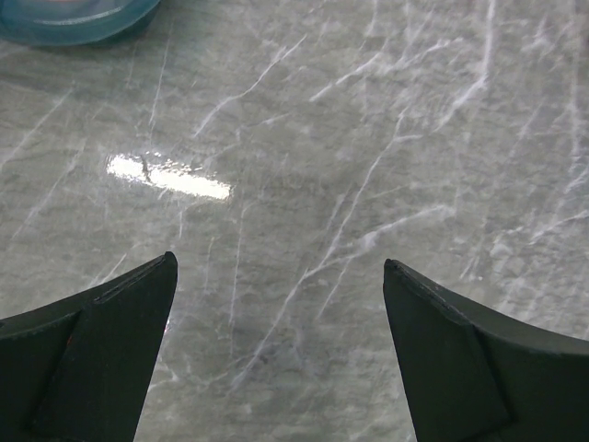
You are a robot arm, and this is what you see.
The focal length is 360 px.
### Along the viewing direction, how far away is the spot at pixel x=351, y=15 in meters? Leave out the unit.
0.319

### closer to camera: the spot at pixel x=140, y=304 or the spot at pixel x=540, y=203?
spot at pixel x=140, y=304

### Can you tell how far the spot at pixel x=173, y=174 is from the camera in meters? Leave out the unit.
0.282

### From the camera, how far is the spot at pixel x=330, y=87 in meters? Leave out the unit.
0.313

